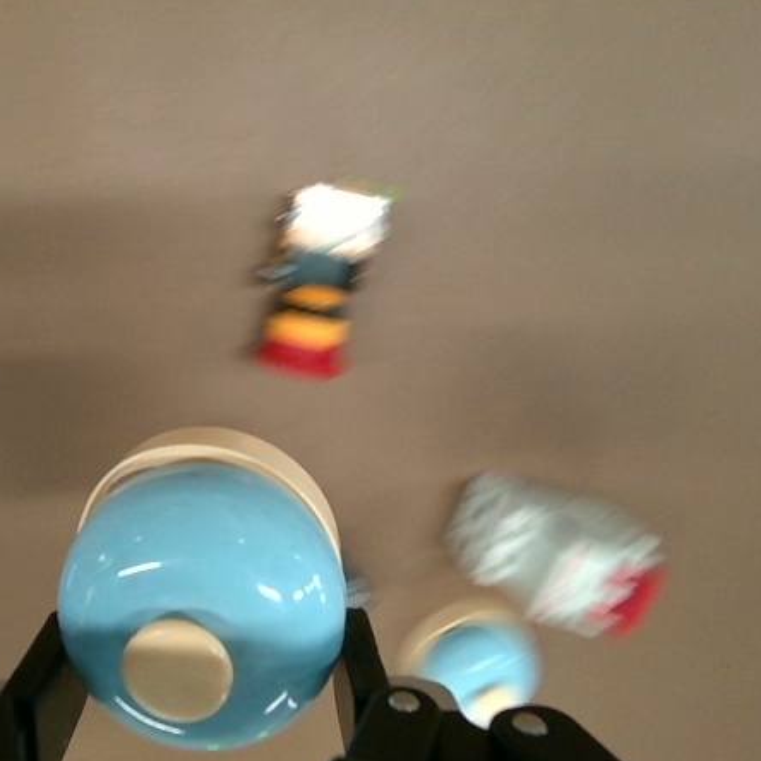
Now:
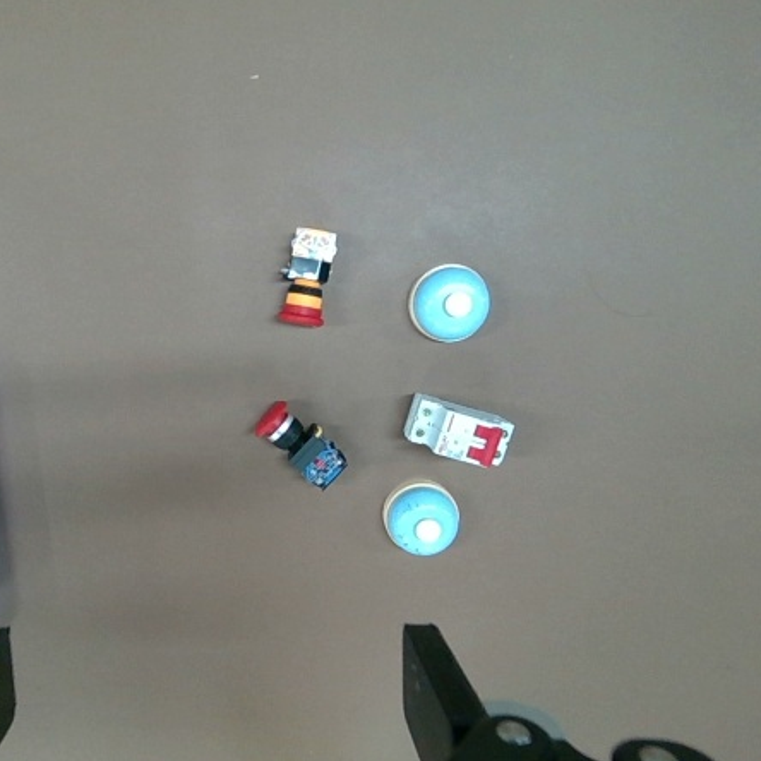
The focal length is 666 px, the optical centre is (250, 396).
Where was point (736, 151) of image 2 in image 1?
out of view
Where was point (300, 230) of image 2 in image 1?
[310, 190]
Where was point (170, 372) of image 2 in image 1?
[50, 445]
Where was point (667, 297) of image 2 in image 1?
out of view
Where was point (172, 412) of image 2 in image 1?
[55, 512]
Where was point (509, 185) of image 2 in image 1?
[685, 120]
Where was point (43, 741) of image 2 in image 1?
out of view
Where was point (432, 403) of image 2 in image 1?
[531, 516]
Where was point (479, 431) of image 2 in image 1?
[620, 577]
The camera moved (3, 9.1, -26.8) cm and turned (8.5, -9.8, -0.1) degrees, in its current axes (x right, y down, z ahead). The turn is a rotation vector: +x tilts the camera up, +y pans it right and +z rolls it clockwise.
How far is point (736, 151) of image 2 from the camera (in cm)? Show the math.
Same point in image 1: out of view, so can't triangulate
Depth by eye: about 51.7 cm
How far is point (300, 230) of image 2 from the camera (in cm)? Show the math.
Same point in image 1: (310, 190)
Lens distortion: small
Without the rotation = (310, 190) rotated by (-8.5, 9.8, 0.1) degrees = (424, 290)
Shift in x = 424 - 300 = 124 px
Pixels from centre = 424 - 250 = 174 px
Depth = (focal length * move right - pixels from centre * move ahead) / shift = (666 * 3 - 174 * (-26.8)) / 124 = (1998 - (-4663.2)) / 124 = 6661.2 / 124 = 53.7 cm
